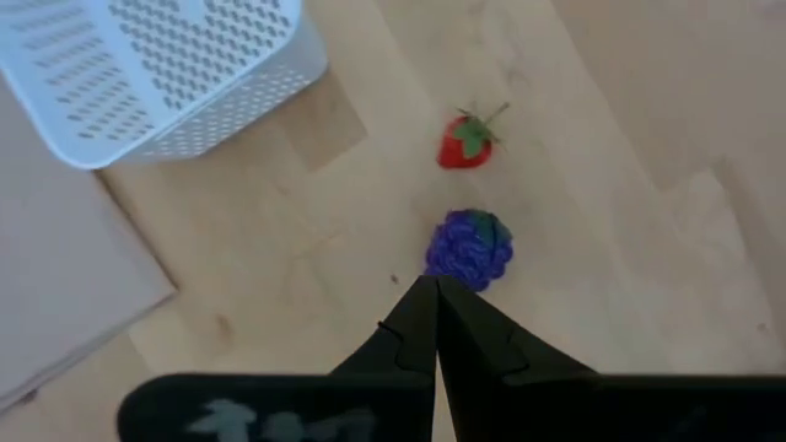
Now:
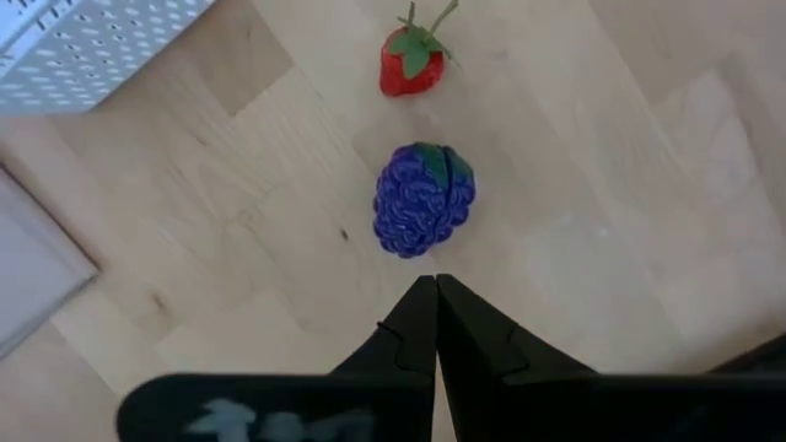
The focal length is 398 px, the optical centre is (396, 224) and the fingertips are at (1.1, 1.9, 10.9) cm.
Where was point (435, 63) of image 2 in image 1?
[486, 148]
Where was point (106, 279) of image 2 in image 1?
[180, 299]
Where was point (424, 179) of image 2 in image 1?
[474, 240]
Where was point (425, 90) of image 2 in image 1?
[475, 166]
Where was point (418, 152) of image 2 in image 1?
[469, 217]
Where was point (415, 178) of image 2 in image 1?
[467, 238]
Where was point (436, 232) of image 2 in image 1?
[479, 283]
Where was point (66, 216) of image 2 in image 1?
[159, 245]
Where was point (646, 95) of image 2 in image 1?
[655, 183]
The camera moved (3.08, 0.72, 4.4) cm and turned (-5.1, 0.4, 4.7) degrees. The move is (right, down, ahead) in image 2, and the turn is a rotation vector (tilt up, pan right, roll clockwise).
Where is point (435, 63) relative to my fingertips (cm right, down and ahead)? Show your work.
In image 1: (486, 148)
Lens distortion: small
Without the rotation = (486, 148) rotated by (5.1, -0.4, -4.7) degrees = (477, 103)
Disparity in x = 477 - 435 = 42 px
Pixels from centre = 477 - 396 = 81 px
Depth = (focal length * move right - pixels from centre * move ahead) / disparity = (398 * 3.08 - 81 * 4.4) / 42 = (1225.84 - 356.4) / 42 = 869.44 / 42 = 20.7 cm
Right of the camera = (x - centre x) * depth / focal length = (435 - 396) * 20.7 / 398 = 2.0 cm
Down from the camera = (y - centre y) * depth / focal length = (63 - 224) * 20.7 / 398 = -8.4 cm
From the fingertips = (right, down, depth) - fingertips = (2.0, -8.4, 20.7) - (1.1, 1.9, 10.9) = (0.9, -10.3, 9.8) cm
Is that point where the fingertips would close? no
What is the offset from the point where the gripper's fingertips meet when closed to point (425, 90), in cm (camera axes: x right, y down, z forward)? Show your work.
In image 1: (475, 166)
Lens distortion: small
Without the rotation = (475, 166) rotated by (5.1, -0.4, -4.7) degrees = (467, 123)
Disparity in x = 467 - 425 = 42 px
Pixels from centre = 467 - 396 = 71 px
Depth = (focal length * move right - pixels from centre * move ahead) / disparity = (398 * 3.08 - 71 * 4.4) / 42 = (1225.84 - 312.4) / 42 = 913.44 / 42 = 21.7 cm
Right of the camera = (x - centre x) * depth / focal length = (425 - 396) * 21.7 / 398 = 1.6 cm
Down from the camera = (y - centre y) * depth / focal length = (90 - 224) * 21.7 / 398 = -7.3 cm
From the fingertips = (right, down, depth) - fingertips = (1.6, -7.3, 21.7) - (1.1, 1.9, 10.9) = (0.5, -9.2, 10.8) cm
Is that point where the fingertips would close? no
